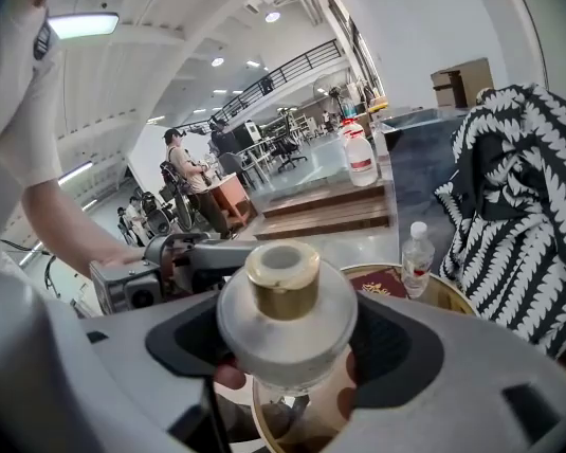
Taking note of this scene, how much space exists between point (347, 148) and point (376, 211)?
654mm

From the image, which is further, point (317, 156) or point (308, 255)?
point (317, 156)

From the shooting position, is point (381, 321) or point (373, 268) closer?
point (381, 321)

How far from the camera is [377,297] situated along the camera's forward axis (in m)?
0.07

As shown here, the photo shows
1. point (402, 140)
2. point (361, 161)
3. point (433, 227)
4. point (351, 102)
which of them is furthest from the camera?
point (351, 102)

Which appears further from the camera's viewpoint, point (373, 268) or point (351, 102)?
point (351, 102)

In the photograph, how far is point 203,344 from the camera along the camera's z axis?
0.06 meters

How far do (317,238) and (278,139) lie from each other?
261.5 cm

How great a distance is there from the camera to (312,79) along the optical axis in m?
4.25

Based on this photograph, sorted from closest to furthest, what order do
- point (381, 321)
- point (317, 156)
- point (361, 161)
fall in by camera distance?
point (381, 321), point (361, 161), point (317, 156)

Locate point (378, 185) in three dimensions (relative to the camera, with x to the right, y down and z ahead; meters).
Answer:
(0.899, -0.376, 1.334)

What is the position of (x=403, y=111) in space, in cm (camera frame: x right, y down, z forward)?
(115.7, -108.7, 107.4)

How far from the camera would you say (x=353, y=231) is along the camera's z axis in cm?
131.4

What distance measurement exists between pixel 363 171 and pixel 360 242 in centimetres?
69.7

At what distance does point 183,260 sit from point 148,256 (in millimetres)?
38

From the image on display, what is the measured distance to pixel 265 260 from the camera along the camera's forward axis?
6.4cm

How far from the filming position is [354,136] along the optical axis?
1264 millimetres

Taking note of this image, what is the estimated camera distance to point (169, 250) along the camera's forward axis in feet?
0.49

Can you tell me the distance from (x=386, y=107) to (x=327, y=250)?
243.3 cm

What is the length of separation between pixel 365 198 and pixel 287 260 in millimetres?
1617

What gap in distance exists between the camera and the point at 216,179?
2439 millimetres

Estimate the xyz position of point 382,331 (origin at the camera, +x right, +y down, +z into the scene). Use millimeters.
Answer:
(41, 44, 53)

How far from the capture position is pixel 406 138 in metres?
0.40
